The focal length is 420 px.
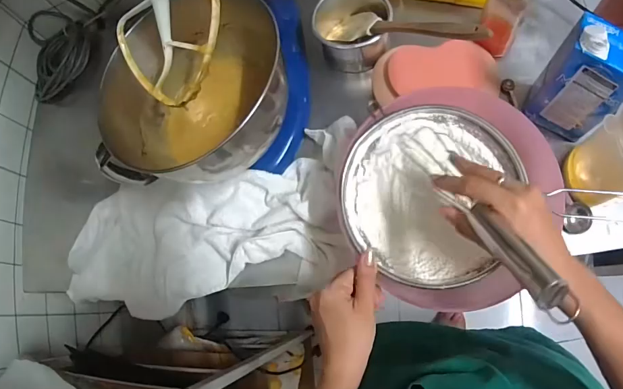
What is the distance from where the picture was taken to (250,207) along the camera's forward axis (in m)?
0.547

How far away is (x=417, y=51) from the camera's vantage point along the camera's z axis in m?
0.534

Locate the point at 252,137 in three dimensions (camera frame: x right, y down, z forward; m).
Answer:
(-0.068, -0.065, 0.467)

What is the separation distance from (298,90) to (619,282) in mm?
1206

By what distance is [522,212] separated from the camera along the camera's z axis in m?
0.290

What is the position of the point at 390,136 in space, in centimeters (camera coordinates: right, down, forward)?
(8.7, -6.5, 45.6)

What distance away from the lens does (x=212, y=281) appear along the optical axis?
55.5 cm

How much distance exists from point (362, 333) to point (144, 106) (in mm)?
392

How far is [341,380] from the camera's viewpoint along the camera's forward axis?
36.4 cm

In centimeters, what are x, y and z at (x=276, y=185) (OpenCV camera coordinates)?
(-4.5, -1.1, 54.0)

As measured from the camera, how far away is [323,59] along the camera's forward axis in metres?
0.597

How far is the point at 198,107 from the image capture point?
1.732ft

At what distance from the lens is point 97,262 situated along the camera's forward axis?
22.55 inches

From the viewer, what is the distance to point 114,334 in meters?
0.920
